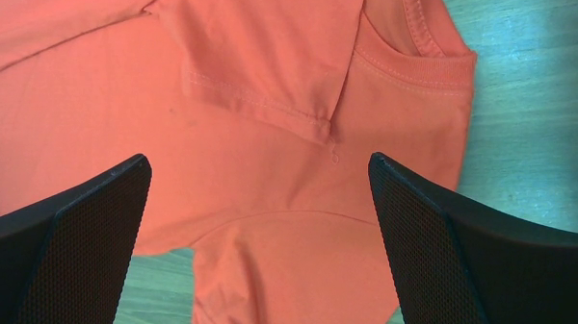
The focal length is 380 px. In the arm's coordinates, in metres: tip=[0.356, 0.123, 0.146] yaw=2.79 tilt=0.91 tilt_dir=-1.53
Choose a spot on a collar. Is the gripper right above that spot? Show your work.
Collar: at (414, 57)
Where the gripper would land: (345, 130)
Offset right in the image ~ 0.046 m
Offset up in the image ~ 0.049 m
Image right, in the arm's axes = (cos(yaw), sin(yaw)) = (cos(2.79), sin(2.79)) = (-0.939, 0.344)
Image up, in the arm's axes = (-sin(yaw), cos(yaw)) = (-0.344, -0.939)
Move = offset right * image right + offset up * image up = 0.046 * (-0.939, 0.344) + 0.049 * (-0.344, -0.939) = (-0.060, -0.030) m
New position = tip + move = (0.356, 0.123) + (-0.060, -0.030) = (0.296, 0.093) m
Distance to move = sqrt((-0.060)**2 + (-0.030)**2) = 0.067 m
Lined up (within 0.02 m)? 0.067 >= 0.02, so no
